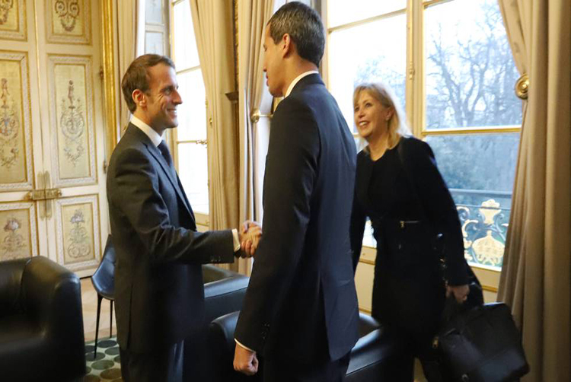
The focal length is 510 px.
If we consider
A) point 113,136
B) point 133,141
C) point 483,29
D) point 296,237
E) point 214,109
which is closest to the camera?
point 296,237

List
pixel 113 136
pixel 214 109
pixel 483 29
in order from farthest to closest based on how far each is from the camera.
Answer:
1. pixel 113 136
2. pixel 214 109
3. pixel 483 29

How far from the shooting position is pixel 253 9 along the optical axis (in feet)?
10.9

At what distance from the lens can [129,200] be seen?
5.37 feet

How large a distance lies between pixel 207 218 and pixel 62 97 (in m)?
2.17

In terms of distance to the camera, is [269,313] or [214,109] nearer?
[269,313]

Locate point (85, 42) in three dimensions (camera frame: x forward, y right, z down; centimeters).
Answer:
(539, -212, -158)

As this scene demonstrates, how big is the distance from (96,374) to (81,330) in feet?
1.27

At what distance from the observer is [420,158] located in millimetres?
1902

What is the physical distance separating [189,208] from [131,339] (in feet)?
1.62

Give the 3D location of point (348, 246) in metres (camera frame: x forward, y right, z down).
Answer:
(1.45, 0.18, 0.16)

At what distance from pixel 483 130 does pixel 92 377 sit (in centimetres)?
257

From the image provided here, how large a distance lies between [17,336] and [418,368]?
6.98ft

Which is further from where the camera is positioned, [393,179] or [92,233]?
[92,233]

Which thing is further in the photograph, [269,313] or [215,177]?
[215,177]

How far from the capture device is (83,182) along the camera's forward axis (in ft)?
17.8

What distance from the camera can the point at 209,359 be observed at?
197 cm

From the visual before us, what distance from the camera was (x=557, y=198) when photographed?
177 centimetres

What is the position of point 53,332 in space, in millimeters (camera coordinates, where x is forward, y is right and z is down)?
(2721, -1240, 755)

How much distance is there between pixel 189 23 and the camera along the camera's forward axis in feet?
15.8

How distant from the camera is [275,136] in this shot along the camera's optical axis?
50.8 inches

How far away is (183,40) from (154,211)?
3.63 metres

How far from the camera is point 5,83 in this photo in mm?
4965
